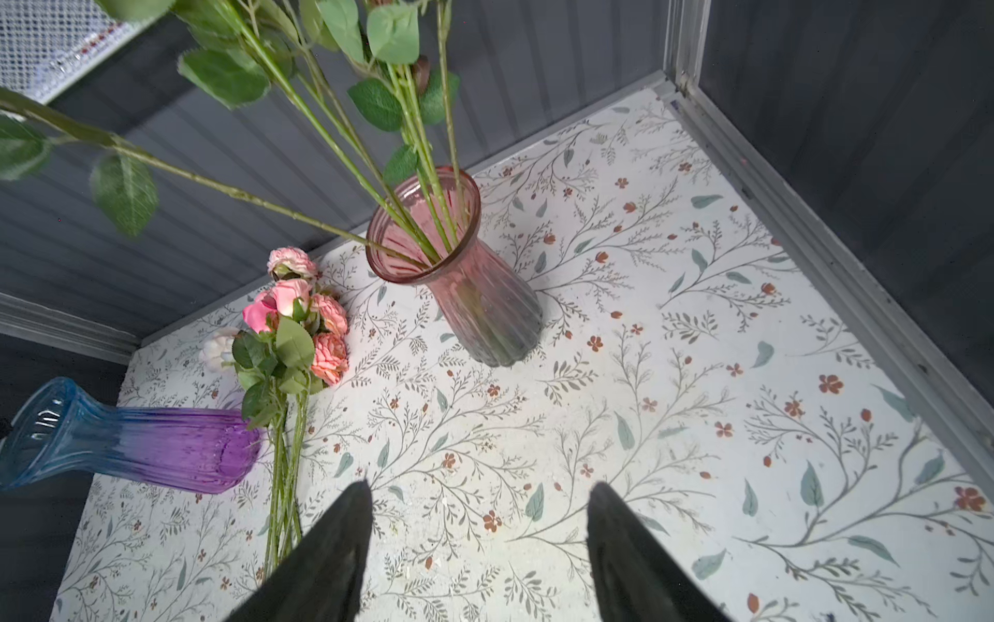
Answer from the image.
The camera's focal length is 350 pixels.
Input: A time-of-flight sensor at the camera times light round trips. Which gives the longer round trip: the pink vase or the pink rose at (329, 366)?
Output: the pink rose
Input: Suppose the frame gets spun around a half turn. Would the pink vase then be to the left or right of the pink rose at (329, 366)?
Output: left
Input: In a camera frame with z pointing forward, is the z-offset from the pink vase to the pink rose at (329, 366) positive or negative?
Output: positive
Input: To help someone find the pink vase, should I tell them to look left of the pink rose at (329, 366) in the image?
Output: no
